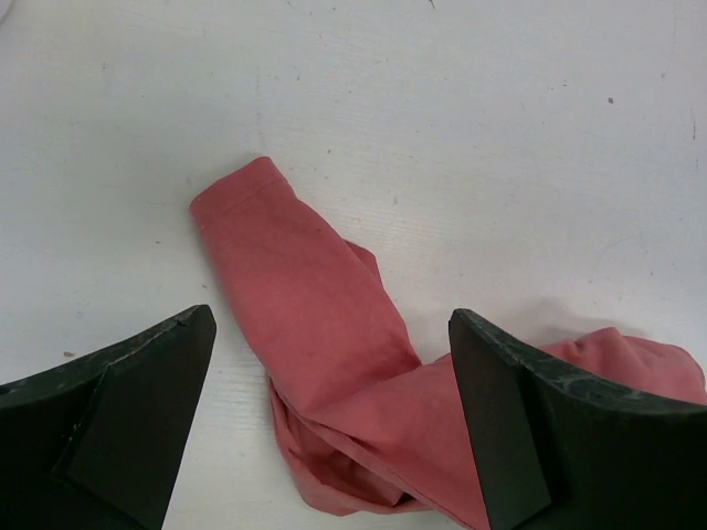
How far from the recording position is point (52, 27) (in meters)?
0.304

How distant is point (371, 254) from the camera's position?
35.9cm

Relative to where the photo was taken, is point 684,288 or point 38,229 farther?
point 684,288

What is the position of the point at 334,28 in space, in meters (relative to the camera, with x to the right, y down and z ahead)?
(-0.009, -0.198, 0.354)

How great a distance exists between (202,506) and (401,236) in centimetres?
26.8

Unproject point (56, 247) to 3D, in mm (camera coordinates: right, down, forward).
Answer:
(-206, -15, 307)

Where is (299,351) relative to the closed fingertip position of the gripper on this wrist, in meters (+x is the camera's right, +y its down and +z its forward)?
(-0.028, 0.044, 0.169)

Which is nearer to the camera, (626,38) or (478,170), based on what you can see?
(478,170)

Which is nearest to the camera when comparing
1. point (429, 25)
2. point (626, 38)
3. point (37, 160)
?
point (37, 160)

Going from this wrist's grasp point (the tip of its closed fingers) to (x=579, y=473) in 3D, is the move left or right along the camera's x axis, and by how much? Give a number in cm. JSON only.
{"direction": "right", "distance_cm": 4.2}

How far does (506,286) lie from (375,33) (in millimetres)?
250

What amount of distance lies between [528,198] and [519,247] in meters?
0.047

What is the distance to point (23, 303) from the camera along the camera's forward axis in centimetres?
30.2

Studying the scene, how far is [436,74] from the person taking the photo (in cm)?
37.8

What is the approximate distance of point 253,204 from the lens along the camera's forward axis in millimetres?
317

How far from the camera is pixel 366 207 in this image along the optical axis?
14.33 inches

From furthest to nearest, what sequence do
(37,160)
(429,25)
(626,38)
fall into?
(626,38)
(429,25)
(37,160)

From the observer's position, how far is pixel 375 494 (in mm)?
314

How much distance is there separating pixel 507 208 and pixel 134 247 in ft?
1.044

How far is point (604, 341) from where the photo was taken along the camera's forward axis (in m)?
0.353

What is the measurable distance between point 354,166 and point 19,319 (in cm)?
27.2

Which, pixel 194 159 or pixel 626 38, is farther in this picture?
pixel 626 38

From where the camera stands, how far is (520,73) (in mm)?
399

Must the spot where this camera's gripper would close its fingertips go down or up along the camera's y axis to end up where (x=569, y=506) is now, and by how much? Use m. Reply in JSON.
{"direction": "down", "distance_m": 0.024}

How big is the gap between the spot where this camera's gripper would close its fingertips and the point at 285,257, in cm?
17.8

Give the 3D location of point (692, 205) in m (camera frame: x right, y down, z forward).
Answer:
(0.367, -0.067, 0.454)

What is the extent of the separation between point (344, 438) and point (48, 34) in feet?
1.155
